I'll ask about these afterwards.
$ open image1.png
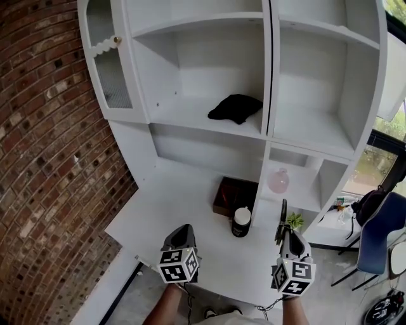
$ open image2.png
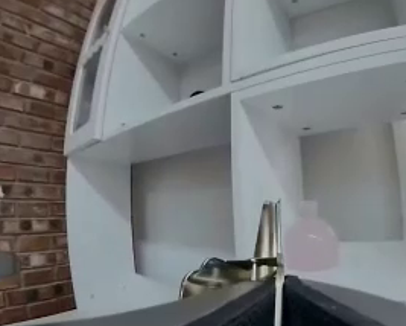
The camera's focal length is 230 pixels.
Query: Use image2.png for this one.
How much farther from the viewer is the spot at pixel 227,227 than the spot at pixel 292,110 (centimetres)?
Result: 35.7 cm
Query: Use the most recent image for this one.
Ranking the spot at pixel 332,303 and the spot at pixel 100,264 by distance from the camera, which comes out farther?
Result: The spot at pixel 100,264
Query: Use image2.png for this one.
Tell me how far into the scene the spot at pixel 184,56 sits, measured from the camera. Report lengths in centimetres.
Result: 74.3 cm
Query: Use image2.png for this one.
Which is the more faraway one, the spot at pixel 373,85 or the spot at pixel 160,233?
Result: The spot at pixel 160,233
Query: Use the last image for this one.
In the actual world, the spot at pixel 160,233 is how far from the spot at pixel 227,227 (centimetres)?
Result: 31.1 cm
